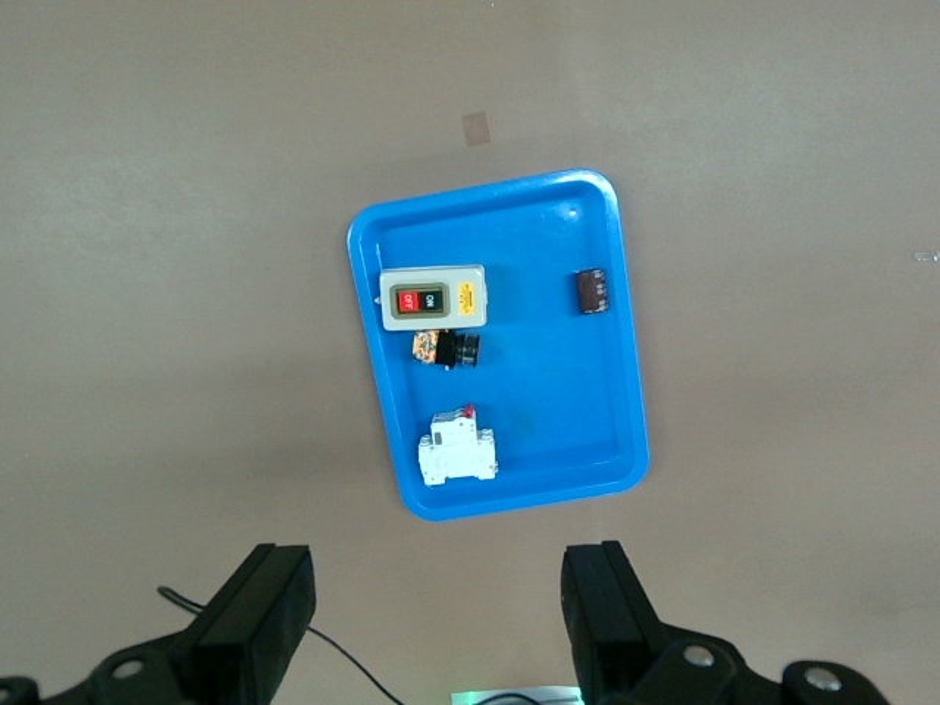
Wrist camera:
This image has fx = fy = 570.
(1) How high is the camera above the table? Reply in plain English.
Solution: The lens's height over the table is 59 centimeters.
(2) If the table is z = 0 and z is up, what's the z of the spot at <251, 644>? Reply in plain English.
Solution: Measured up from the table, the spot at <251, 644> is at 47 centimeters.
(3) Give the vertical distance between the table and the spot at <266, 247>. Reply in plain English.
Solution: Measured up from the table, the spot at <266, 247> is at 0 centimeters.
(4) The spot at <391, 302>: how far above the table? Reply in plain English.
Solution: The spot at <391, 302> is 6 centimeters above the table.
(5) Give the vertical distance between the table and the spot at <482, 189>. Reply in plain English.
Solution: Relative to the table, the height of the spot at <482, 189> is 2 centimeters.
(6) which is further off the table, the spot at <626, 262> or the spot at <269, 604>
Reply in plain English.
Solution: Of the spot at <626, 262> and the spot at <269, 604>, the spot at <269, 604> is higher.
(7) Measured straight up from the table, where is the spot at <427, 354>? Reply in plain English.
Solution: The spot at <427, 354> is 3 centimeters above the table.
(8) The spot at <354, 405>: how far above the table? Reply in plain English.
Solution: Measured up from the table, the spot at <354, 405> is at 0 centimeters.
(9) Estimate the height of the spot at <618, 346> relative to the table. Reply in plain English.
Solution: Measured up from the table, the spot at <618, 346> is at 2 centimeters.
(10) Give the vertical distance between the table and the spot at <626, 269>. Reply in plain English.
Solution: Relative to the table, the height of the spot at <626, 269> is 3 centimeters.
